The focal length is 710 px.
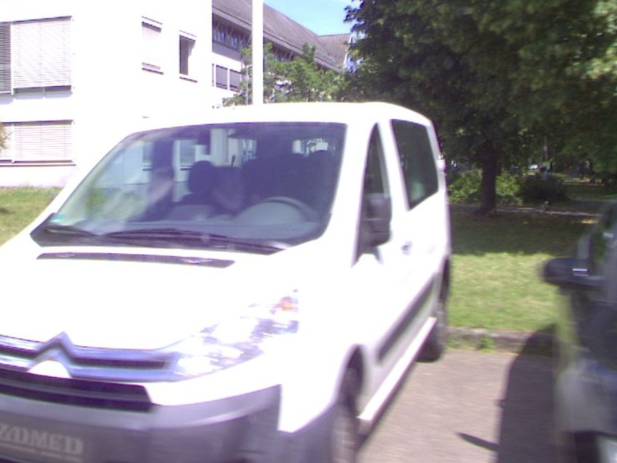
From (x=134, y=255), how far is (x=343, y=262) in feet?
2.99

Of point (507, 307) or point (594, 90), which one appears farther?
point (594, 90)

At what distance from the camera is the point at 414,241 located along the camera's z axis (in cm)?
452

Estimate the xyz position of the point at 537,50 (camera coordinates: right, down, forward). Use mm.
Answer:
(3305, -2603, 11088)

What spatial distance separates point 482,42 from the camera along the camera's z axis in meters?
13.8

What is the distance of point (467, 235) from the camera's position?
51.3ft

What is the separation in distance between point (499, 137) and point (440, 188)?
1120 centimetres

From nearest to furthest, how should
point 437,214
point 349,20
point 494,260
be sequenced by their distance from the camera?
point 437,214 < point 494,260 < point 349,20

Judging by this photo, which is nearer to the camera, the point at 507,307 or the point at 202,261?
the point at 202,261

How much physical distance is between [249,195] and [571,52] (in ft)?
25.3

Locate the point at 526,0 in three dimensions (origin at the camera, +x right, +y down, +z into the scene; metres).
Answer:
(3.18, -3.33, 11.08)

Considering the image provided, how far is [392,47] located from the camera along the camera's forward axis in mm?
22615

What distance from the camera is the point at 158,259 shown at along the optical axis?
2985 millimetres

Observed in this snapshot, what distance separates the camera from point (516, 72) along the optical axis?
1201 cm

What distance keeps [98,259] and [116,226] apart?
600mm

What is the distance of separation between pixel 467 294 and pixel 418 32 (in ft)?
36.4

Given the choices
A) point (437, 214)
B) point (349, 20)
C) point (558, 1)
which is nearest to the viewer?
point (437, 214)

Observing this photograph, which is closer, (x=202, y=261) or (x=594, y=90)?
(x=202, y=261)

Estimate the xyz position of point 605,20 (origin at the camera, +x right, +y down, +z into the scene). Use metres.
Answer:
(3.98, -2.81, 10.41)

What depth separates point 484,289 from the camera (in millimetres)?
8654

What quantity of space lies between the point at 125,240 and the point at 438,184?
3.27m

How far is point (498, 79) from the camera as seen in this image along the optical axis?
48.9ft

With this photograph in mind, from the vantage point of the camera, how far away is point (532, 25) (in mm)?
11202
